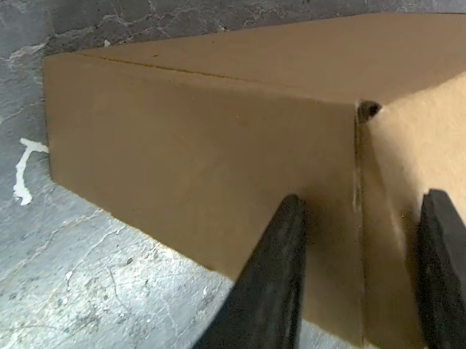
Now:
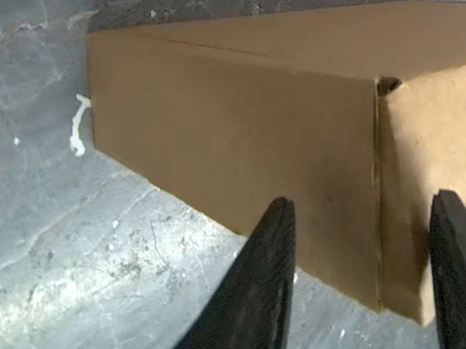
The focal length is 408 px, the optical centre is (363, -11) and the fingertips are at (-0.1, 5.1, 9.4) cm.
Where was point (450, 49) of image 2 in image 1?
[427, 66]
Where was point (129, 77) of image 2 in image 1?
[93, 107]
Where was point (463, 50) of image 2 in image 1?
[440, 66]
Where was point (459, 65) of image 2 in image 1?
[437, 83]
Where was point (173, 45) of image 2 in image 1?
[138, 69]
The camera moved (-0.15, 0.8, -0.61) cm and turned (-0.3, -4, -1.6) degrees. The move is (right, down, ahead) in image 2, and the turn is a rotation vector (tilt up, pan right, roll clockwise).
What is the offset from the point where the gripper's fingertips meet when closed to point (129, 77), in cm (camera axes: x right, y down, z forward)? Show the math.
In image 1: (93, 107)
Lens distortion: small, but non-square pixels can throw off triangulation
Estimated depth ≈ 15.9 cm
Right of the camera ≈ -9.2 cm
Down from the camera ≈ 3.3 cm
From the fingertips = (right, down, depth) - fingertips = (-9.2, 3.3, 15.9) - (-0.1, 5.1, 9.4) = (-9.1, -1.8, 6.5) cm
Would the fingertips close on that exact spot? no
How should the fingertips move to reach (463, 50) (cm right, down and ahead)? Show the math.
In image 1: (440, 66)
Lens distortion: small, but non-square pixels can throw off triangulation
Estimated depth ≈ 13.1 cm
Right of the camera = (x - centre x) × depth / focal length = (463 - 363) × 13.1 / 408 = 3.2 cm
Down from the camera = (y - centre y) × depth / focal length = (50 - (-11)) × 13.1 / 408 = 2.0 cm
From the fingertips = (right, down, depth) - fingertips = (3.2, 2.0, 13.1) - (-0.1, 5.1, 9.4) = (3.3, -3.1, 3.7) cm
Would the fingertips close on that exact spot? no
